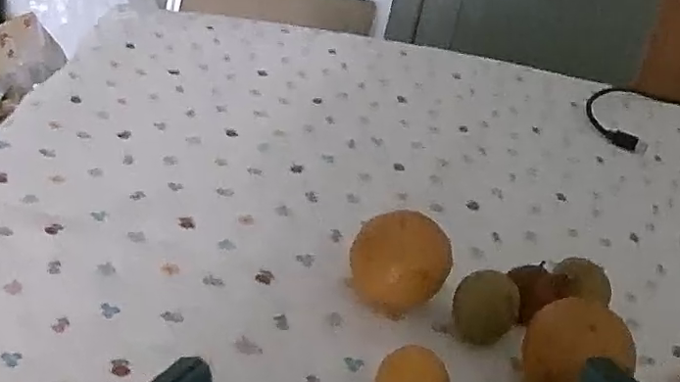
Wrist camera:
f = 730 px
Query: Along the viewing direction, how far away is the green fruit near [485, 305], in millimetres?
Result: 268 millimetres.
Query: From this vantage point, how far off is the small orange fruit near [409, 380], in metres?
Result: 0.226 metres.
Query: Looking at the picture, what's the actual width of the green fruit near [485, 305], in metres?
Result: 0.026 metres.
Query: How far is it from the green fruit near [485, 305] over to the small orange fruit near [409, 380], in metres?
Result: 0.054 metres.
